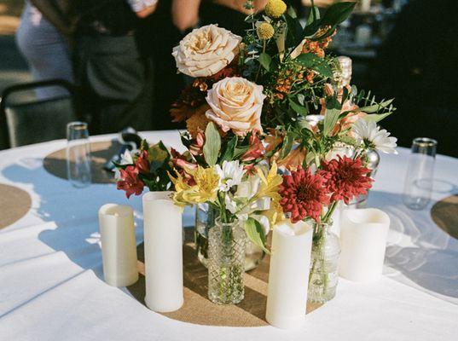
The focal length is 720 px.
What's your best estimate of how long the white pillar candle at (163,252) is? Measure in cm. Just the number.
19.6
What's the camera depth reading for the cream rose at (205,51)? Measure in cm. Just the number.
110.6
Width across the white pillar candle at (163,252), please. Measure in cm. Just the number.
6.0
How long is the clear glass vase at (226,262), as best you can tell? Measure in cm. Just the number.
13.5
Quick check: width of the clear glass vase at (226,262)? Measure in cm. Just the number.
6.0
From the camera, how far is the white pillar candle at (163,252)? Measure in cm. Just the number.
118.0
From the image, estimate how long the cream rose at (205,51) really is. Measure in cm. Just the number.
10.7
